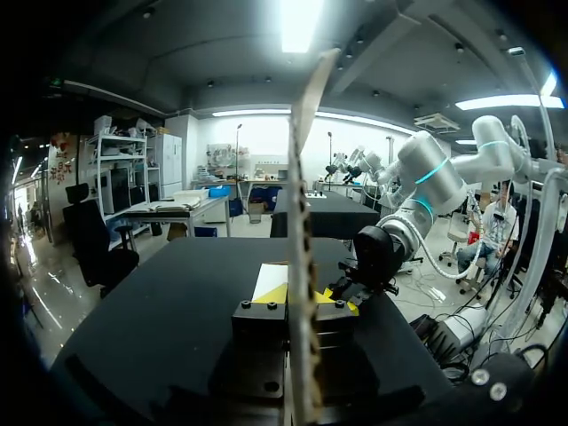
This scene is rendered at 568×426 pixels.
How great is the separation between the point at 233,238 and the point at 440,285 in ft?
6.646

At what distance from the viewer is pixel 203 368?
7.46 inches

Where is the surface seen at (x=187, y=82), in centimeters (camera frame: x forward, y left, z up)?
(303.9, 250.0, 326.1)

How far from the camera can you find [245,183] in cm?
439.3

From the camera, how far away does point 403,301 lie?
1316 mm

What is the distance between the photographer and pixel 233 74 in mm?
3086

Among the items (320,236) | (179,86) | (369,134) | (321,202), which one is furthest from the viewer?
(369,134)

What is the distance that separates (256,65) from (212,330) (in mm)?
4273

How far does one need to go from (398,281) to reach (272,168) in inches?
152.22

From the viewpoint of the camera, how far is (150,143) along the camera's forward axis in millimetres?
2681

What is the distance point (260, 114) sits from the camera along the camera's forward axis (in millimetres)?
4290

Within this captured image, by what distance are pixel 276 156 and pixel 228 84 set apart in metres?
2.319

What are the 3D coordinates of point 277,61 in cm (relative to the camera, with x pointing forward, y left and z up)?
(272.6, 29.9, 313.9)

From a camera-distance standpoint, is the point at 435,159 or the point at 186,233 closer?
the point at 435,159

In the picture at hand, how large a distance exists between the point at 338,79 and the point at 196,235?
3.810 metres

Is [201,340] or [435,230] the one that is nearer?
[201,340]

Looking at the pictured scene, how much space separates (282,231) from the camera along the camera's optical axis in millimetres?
1162

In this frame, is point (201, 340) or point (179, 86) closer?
point (201, 340)

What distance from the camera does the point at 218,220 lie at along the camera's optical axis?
143.44 inches

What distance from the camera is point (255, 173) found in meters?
4.574

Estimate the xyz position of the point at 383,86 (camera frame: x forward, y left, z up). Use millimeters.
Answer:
(3251, -2198, 3198)

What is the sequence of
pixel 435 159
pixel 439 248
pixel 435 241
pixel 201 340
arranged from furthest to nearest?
1. pixel 435 241
2. pixel 439 248
3. pixel 435 159
4. pixel 201 340

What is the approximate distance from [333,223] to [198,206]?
3.452ft
